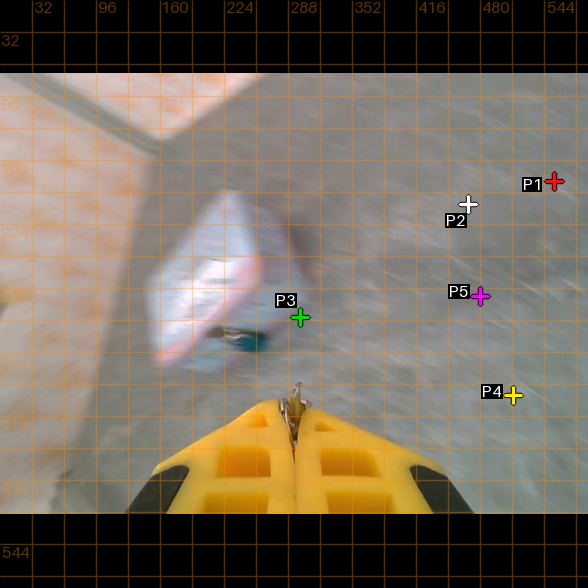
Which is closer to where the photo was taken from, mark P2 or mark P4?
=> mark P4
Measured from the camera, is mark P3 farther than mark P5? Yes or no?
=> yes
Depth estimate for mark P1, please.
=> ~242 mm
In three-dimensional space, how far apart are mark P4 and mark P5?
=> ~69 mm
